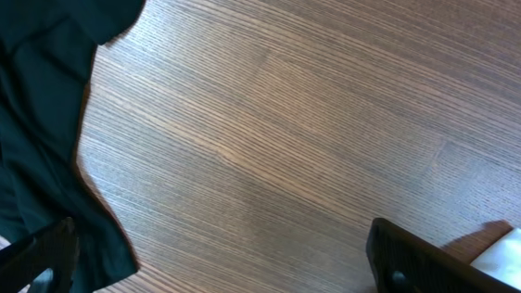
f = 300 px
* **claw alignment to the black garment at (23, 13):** Left by 16.0 cm; up by 4.9 cm
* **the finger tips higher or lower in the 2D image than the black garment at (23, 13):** Lower
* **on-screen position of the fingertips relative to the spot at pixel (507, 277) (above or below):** Above
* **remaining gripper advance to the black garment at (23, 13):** 18.1 cm
